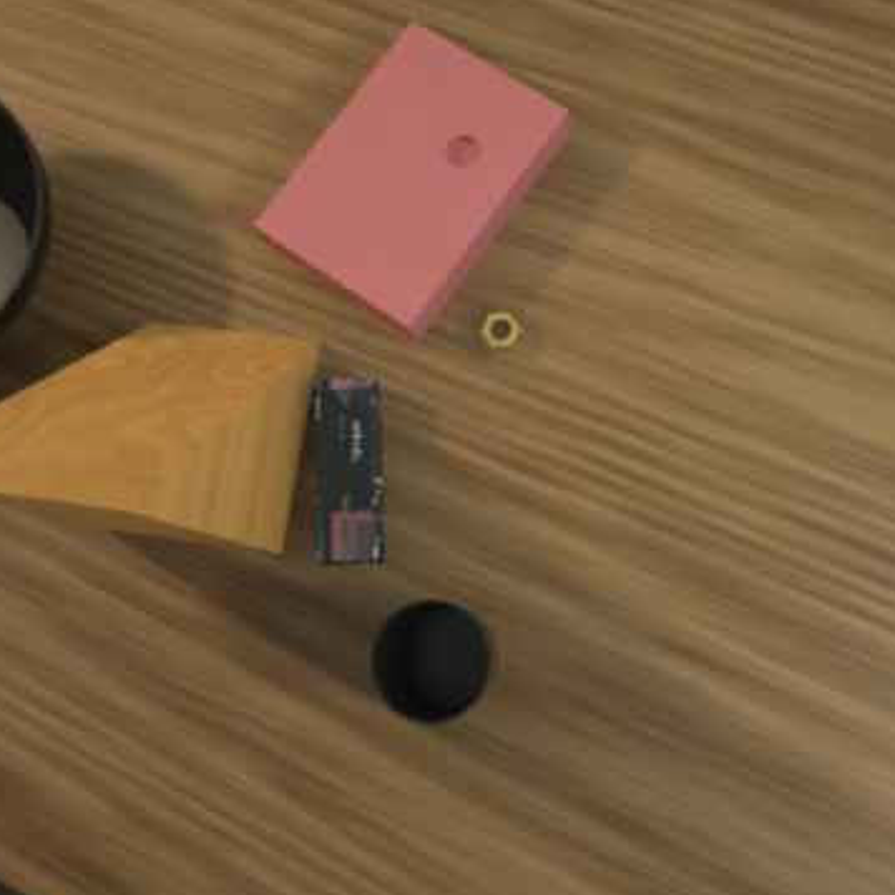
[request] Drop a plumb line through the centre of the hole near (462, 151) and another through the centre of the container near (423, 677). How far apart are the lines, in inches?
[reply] Approx. 7.3 inches.
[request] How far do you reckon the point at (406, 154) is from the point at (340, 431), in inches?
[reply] Approx. 4.3 inches.
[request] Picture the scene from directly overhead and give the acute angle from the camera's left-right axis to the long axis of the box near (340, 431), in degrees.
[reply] Approx. 87°.
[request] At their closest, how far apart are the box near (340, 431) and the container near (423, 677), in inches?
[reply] Approx. 0.9 inches.
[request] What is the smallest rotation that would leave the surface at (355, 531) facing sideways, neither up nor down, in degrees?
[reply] Approx. 90°.
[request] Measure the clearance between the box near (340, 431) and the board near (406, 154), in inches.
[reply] Approx. 0.8 inches.
